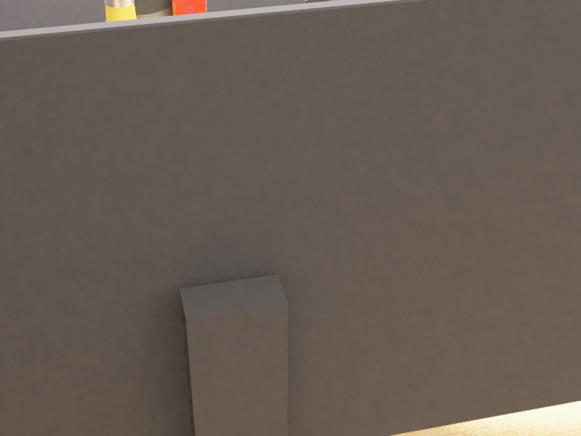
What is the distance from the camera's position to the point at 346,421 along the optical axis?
2.040 ft

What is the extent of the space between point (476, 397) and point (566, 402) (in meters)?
0.073

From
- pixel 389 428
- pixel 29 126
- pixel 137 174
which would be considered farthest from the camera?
pixel 389 428

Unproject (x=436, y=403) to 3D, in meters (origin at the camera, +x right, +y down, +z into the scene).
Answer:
(0.097, 0.123, 0.632)

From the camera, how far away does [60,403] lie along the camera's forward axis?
1.815 ft

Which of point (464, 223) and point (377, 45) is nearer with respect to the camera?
point (377, 45)

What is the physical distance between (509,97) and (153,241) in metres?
0.200

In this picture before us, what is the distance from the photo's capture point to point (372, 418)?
62.7cm

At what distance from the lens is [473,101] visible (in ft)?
1.615

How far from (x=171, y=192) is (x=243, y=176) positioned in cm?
3.7

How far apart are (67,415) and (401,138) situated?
25.4 centimetres

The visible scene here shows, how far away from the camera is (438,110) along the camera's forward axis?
1.610 ft

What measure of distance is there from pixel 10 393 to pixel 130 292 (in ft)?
0.315

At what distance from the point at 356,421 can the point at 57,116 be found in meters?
0.298

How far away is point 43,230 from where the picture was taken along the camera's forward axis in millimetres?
479

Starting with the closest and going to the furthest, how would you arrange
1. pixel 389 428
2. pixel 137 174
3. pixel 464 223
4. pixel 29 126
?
pixel 29 126 → pixel 137 174 → pixel 464 223 → pixel 389 428

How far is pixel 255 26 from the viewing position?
0.439 m

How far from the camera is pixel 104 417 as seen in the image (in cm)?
56.8

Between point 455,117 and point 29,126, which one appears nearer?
point 29,126

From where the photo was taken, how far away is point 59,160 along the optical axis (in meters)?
0.457

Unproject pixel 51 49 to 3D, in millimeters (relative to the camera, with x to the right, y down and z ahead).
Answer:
(-106, -75, 422)

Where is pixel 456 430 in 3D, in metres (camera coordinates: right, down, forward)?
(0.139, 0.178, 0.801)
